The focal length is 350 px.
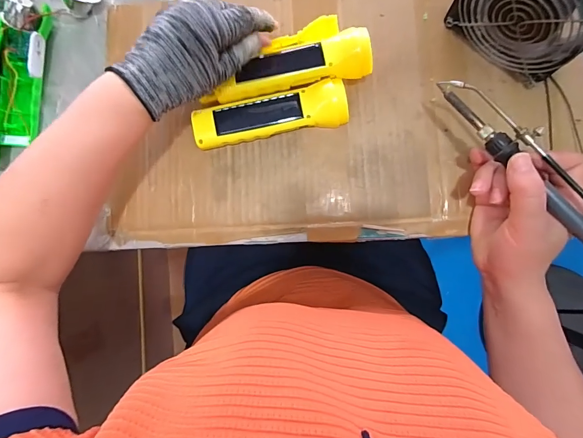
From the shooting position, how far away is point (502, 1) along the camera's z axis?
297 millimetres

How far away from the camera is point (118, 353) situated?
27.03 inches

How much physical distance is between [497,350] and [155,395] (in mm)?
321

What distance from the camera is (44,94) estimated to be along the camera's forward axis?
40.6 cm

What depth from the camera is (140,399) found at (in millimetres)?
232

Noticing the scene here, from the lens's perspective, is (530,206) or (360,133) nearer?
(530,206)

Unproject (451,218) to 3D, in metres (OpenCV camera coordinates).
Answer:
(0.167, -0.001, 0.359)

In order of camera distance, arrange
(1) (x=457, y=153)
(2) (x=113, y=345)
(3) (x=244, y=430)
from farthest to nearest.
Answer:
(2) (x=113, y=345) > (1) (x=457, y=153) > (3) (x=244, y=430)

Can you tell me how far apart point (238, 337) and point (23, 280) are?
18.6 centimetres

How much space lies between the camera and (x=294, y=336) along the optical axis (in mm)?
279

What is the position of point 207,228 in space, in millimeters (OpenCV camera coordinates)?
(-90, 9, 378)

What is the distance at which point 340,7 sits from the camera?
380 mm

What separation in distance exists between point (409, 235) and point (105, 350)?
0.594 metres

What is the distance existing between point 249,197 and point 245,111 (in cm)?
9.1

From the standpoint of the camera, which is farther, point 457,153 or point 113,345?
point 113,345

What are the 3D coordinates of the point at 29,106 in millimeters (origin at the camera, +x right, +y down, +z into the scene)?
(-292, -127, 387)

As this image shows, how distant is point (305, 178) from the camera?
0.370 m

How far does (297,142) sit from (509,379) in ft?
1.040

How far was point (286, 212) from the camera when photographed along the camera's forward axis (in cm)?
37.0

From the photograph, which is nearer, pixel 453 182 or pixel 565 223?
pixel 565 223

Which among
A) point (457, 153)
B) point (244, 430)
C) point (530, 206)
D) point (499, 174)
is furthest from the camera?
point (457, 153)

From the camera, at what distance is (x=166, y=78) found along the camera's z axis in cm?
29.8
